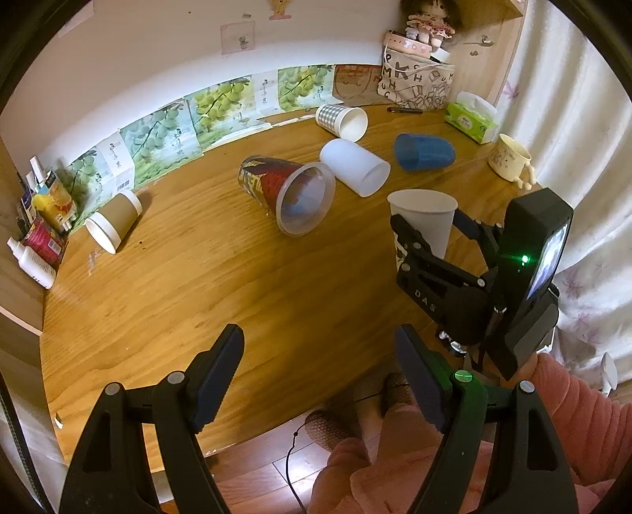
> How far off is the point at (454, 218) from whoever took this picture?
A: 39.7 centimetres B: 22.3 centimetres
B
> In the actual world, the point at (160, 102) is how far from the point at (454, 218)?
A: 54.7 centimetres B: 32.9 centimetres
A
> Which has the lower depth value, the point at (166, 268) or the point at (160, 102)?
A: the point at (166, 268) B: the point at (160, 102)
A
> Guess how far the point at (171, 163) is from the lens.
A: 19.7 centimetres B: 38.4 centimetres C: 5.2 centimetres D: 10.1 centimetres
B
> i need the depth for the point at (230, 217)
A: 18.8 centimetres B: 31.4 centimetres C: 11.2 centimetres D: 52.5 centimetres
B
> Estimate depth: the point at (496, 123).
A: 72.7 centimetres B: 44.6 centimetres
B
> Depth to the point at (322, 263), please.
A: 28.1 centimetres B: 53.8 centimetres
A
